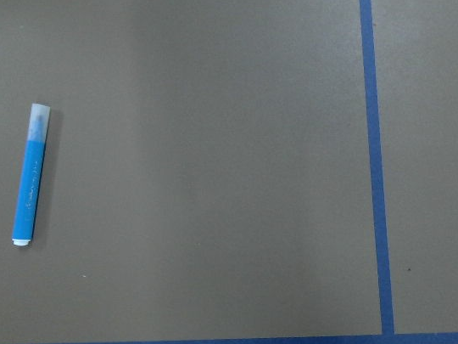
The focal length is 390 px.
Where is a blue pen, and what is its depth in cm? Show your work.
Position in the image: (28, 191)
Endpoints: (20, 246), (41, 104)
Apparent span = sqrt((41 - 20)^2 + (246 - 104)^2) = 144 px
Physical span: about 13.4 cm
Distance from the camera = focal length * physical span / apparent span = 390 * 13.4 / 144 = 36.3 cm
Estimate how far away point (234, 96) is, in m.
0.358
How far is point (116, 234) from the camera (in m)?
0.361
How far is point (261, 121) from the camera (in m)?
0.353
